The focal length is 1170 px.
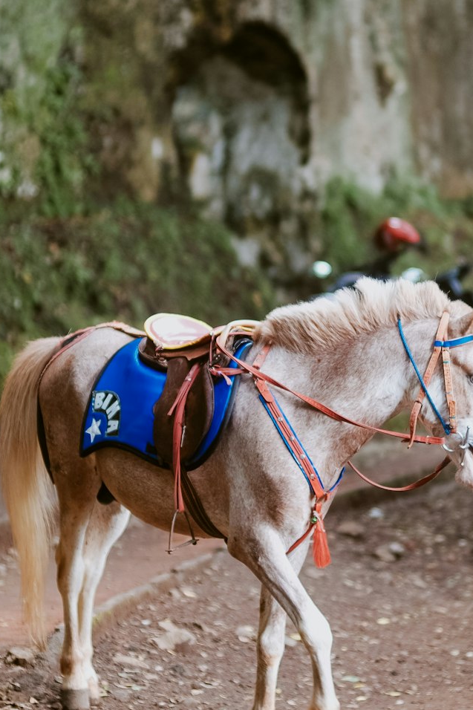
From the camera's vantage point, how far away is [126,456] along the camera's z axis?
5.30 m

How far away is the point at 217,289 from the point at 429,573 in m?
6.69

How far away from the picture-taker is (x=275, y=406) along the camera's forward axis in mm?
4824

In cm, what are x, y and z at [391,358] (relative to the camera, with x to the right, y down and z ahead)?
(64, 1, 480)

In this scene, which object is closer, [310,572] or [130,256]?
[310,572]

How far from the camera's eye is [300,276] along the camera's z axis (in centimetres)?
1605

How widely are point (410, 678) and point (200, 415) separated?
2.50m

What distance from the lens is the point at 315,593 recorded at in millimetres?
7960

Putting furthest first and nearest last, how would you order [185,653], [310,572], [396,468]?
[396,468] → [310,572] → [185,653]

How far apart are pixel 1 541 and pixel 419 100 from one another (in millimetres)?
12844

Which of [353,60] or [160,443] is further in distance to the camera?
[353,60]

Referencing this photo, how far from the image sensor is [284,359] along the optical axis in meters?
5.00

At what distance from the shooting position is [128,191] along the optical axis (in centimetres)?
1446

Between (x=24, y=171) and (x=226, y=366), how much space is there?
845cm

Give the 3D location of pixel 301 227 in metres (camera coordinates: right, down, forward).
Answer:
(0.89, -1.75, 16.15)

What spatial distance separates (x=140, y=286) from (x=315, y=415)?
8922 millimetres

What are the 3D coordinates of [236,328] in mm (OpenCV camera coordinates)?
(0, -117, 5216)

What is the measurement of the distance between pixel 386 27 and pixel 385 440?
24.3 feet

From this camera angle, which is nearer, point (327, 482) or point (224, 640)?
point (327, 482)

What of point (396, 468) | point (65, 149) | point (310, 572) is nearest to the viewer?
point (310, 572)

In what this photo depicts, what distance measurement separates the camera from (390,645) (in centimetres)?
716

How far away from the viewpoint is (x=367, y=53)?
56.7 ft

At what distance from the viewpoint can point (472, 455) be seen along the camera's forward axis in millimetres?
4683
